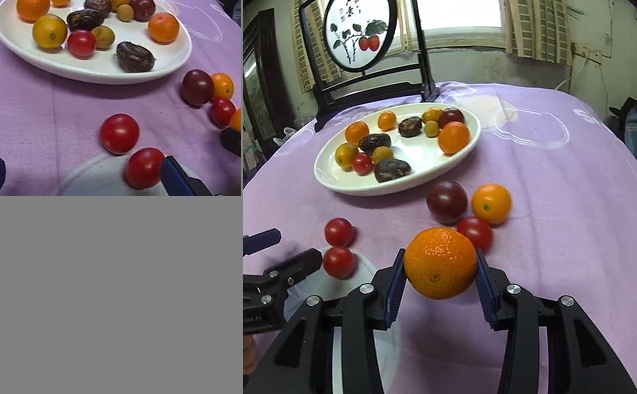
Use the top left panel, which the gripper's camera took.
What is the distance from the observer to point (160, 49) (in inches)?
10.14

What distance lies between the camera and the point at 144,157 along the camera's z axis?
134 millimetres

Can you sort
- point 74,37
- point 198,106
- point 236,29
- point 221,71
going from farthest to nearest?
point 236,29 > point 221,71 > point 198,106 > point 74,37

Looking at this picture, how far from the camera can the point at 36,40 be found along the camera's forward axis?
18.2 cm

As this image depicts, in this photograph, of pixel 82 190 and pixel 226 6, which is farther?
pixel 226 6

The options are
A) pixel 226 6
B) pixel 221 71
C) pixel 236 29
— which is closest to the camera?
pixel 221 71

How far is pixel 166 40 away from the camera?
0.258 m

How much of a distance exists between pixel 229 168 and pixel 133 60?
0.491 ft

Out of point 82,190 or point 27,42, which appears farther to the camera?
point 27,42

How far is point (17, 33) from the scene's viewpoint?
0.206 meters

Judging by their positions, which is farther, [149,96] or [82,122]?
[149,96]

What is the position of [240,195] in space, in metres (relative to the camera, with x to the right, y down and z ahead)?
(0.129, 0.095, 0.157)

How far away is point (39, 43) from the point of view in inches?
7.14

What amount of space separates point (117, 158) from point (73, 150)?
3.5 centimetres

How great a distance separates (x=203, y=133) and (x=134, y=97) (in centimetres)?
8.4

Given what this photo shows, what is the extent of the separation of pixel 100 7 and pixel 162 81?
139mm

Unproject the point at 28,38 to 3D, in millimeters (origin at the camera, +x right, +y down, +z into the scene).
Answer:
(-105, -71, 206)

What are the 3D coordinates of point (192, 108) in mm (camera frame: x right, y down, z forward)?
(82, 11, 213)

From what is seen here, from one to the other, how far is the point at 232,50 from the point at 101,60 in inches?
11.11

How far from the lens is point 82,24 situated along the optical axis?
20.3cm

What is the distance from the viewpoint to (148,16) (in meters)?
0.292

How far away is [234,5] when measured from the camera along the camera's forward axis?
3.058 ft

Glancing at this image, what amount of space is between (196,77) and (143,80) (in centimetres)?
6.6
